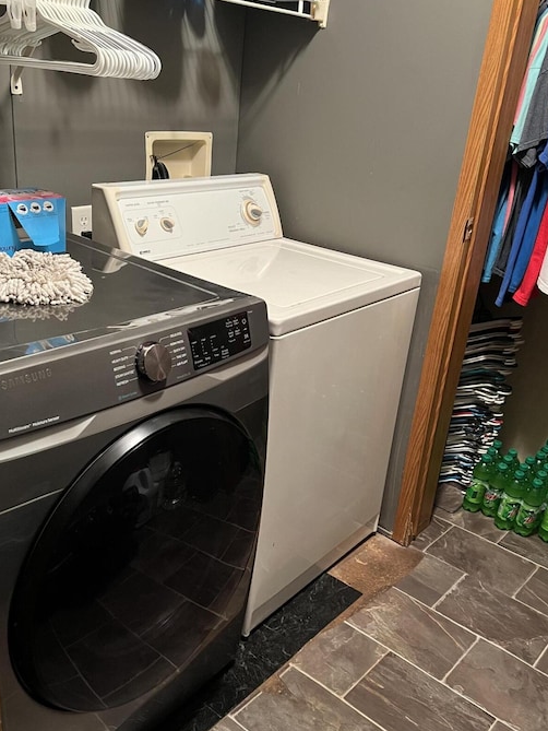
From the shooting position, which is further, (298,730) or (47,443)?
(298,730)

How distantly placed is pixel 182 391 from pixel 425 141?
1.03 meters

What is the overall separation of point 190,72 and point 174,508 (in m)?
1.33

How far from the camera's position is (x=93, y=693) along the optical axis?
1.18 meters

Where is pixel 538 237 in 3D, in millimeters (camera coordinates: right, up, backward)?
(769, 371, -1988)

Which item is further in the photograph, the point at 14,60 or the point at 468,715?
the point at 468,715

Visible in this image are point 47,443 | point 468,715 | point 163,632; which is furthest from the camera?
point 468,715

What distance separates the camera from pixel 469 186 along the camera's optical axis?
1.70 meters

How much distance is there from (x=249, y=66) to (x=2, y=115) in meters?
0.81

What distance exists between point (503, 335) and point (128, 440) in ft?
5.56

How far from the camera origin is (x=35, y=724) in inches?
43.3

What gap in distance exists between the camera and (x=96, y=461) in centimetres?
100

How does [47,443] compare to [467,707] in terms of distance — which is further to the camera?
[467,707]

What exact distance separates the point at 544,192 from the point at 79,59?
1.31m

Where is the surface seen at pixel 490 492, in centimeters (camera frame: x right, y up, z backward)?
(74, -43, -234)

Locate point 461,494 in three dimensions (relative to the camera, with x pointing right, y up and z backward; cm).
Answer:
(66, -46, -243)

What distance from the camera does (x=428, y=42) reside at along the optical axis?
1.69m

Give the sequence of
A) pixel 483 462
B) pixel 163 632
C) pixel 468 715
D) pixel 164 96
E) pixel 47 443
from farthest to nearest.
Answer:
1. pixel 483 462
2. pixel 164 96
3. pixel 468 715
4. pixel 163 632
5. pixel 47 443

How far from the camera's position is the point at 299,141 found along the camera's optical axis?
78.3 inches

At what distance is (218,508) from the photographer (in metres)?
1.27

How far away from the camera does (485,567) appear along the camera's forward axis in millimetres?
2077

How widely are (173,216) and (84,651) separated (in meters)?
1.07

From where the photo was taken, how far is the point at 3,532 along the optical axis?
0.92 meters
